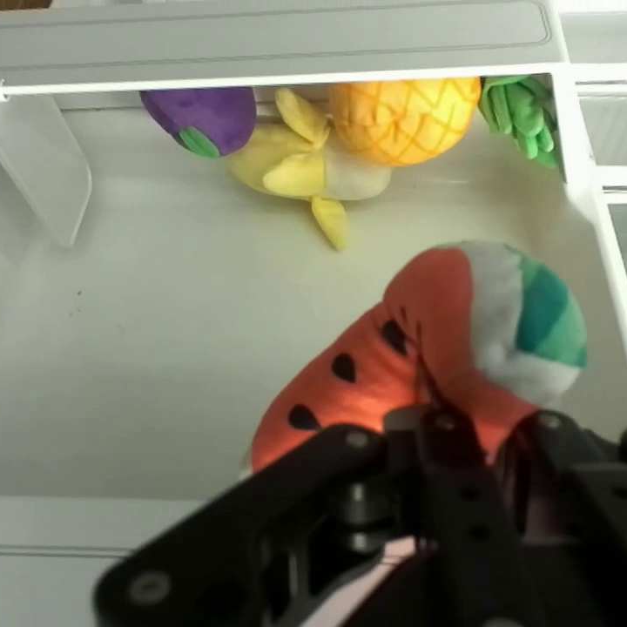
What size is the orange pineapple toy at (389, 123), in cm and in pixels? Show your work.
True size ≈ 8.8 cm
Opposite edges: (334, 126), (470, 120)
Size in the image = √((470 − 334)² + (126 − 120)²) = 136 px
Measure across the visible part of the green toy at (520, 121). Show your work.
True size ≈ 4.2 cm
Opposite edges: (489, 124), (555, 119)
Size in the image = √((555 − 489)² + (124 − 119)²) = 66 px
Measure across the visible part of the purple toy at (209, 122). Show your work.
True size ≈ 6.5 cm
Opposite edges: (160, 124), (255, 121)
Size in the image = √((255 − 160)² + (124 − 121)²) = 95 px
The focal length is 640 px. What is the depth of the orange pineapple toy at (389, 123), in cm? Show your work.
Depth = focal length × true size / size in the image = 640 × 8.8 / 136 = 41.4 cm
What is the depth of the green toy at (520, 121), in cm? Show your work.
Depth = focal length × true size / size in the image = 640 × 4.2 / 66 = 40.7 cm
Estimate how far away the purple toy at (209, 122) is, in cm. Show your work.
Depth = focal length × true size / size in the image = 640 × 6.5 / 95 = 43.8 cm
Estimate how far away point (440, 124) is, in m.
0.397
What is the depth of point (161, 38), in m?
0.404
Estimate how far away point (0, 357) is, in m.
0.459
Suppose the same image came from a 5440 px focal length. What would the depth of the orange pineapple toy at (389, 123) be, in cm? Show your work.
Depth = focal length × true size / size in the image = 5440 × 8.8 / 136 = 352.0 cm
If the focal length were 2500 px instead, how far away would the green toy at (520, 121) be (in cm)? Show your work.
Depth = focal length × true size / size in the image = 2500 × 4.2 / 66 = 159.1 cm
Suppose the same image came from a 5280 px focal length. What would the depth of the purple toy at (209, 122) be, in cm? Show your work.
Depth = focal length × true size / size in the image = 5280 × 6.5 / 95 = 361.3 cm
